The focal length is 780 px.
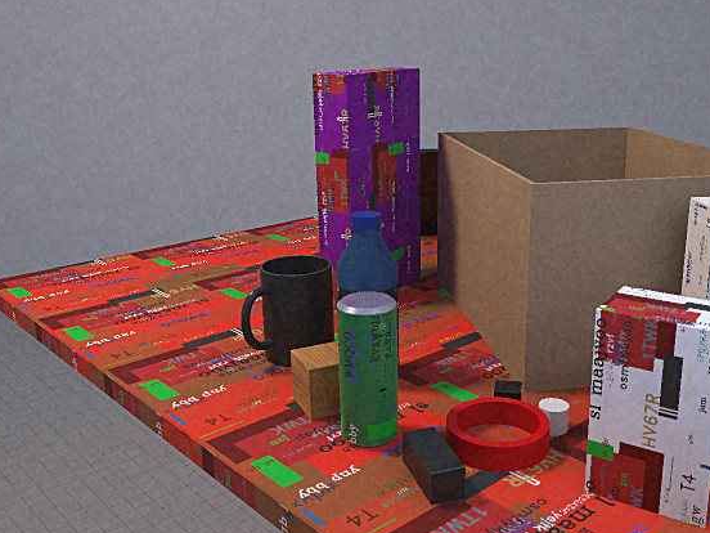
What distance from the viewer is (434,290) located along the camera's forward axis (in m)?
1.126

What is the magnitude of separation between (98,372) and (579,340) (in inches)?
21.04

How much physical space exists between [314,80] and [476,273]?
12.45 inches

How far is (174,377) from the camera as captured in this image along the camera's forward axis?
2.860ft

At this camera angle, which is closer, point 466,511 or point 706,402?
point 706,402

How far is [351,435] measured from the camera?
0.708m

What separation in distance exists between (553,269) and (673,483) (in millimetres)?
253

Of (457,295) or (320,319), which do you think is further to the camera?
(457,295)

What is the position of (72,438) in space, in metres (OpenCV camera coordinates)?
(-0.865, 0.529, 2.499)

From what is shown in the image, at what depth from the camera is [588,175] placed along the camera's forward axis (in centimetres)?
115.9

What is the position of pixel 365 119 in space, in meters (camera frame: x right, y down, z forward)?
(0.014, -0.190, 1.006)

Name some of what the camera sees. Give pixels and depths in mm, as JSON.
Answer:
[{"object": "cap", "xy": [556, 415], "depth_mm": 708}, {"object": "box", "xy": [369, 161], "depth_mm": 1028}, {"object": "can", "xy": [368, 368], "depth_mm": 683}]

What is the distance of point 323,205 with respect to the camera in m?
1.030

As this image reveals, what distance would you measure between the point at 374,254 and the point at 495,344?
0.202 meters

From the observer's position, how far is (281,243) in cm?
139.4

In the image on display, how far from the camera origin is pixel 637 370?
57.2 centimetres

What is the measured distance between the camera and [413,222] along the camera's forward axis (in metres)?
1.146
